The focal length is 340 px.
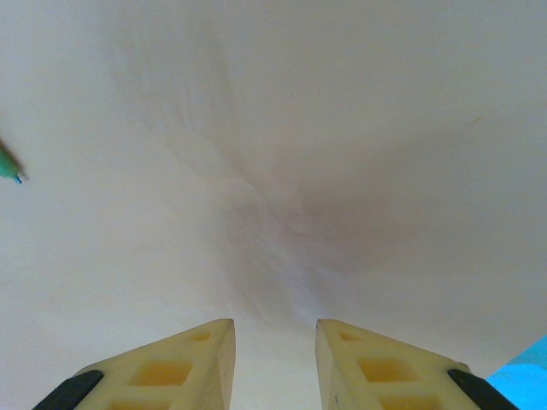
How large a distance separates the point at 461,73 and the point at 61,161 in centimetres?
12.1

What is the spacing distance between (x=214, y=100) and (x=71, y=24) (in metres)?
0.042

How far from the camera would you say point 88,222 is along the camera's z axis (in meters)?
0.119

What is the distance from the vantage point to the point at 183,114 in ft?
0.316

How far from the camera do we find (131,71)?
0.093 meters

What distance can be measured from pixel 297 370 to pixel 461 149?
0.107m

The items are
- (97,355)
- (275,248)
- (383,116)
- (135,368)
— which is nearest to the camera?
(135,368)

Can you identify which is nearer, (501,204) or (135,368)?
(135,368)

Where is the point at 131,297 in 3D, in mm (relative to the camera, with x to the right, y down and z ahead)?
(-57, 36, 134)

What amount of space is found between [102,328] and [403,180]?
0.137 m

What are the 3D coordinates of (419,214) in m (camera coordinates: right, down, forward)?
(0.044, 0.002, 0.102)

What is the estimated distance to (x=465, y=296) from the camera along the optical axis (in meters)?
0.114

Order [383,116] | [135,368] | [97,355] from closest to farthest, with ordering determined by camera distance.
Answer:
[135,368], [383,116], [97,355]

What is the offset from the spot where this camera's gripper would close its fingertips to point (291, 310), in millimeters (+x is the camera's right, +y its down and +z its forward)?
(6, 3, 33)

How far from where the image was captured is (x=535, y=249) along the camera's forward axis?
10.2cm

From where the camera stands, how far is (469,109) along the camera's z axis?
0.087 meters

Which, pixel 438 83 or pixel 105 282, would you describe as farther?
pixel 105 282

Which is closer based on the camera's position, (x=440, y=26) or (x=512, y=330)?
(x=440, y=26)

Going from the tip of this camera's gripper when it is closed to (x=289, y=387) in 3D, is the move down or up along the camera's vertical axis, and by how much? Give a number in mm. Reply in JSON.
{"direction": "down", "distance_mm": 44}

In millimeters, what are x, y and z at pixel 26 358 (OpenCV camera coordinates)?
(-121, 74, 164)

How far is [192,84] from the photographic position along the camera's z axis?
9.2 centimetres

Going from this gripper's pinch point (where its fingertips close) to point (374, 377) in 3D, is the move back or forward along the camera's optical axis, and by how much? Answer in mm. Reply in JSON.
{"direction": "back", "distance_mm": 21}

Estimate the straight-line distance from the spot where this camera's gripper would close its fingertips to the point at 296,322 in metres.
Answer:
0.038

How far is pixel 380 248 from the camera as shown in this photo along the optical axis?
0.358 feet

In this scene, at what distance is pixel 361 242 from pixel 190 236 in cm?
5.8

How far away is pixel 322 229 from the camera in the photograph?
0.356 feet

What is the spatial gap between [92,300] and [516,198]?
15.6cm
